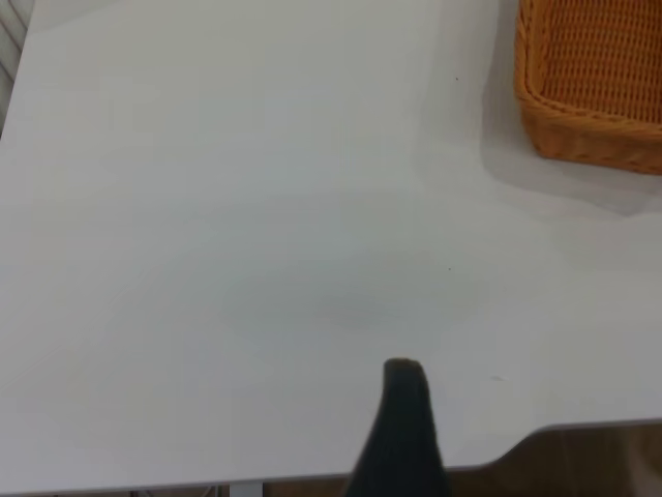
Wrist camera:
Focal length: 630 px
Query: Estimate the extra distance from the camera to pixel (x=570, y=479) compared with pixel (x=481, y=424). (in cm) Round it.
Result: By about 66cm.
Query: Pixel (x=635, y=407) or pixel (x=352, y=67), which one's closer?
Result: Pixel (x=635, y=407) is in front.
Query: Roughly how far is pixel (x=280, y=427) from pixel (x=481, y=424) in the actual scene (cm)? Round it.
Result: ~15cm
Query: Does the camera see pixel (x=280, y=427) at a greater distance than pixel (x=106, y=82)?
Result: no
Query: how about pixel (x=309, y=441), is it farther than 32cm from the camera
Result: yes
